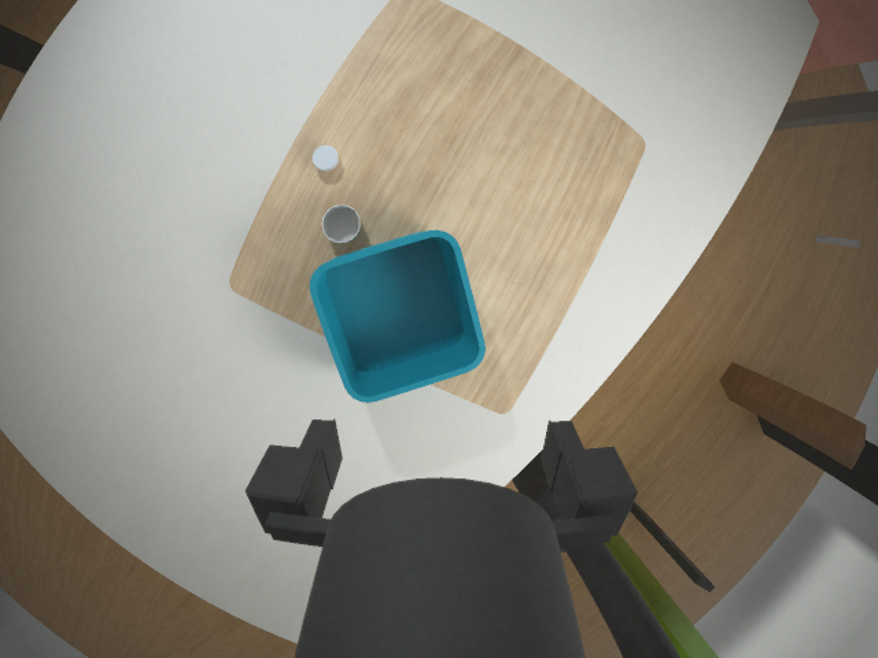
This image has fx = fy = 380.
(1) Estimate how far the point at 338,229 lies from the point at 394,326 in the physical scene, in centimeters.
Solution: 12
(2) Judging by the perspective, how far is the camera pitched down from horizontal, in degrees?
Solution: 73
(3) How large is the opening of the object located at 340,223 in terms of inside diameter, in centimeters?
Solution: 3
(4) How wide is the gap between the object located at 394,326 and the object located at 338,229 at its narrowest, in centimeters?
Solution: 1
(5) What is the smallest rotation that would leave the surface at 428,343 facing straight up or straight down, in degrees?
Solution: 0
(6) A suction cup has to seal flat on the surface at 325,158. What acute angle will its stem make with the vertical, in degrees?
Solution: 1
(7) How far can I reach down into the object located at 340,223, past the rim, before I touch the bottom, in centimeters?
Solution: 2
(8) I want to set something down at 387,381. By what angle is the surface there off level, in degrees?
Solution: 90
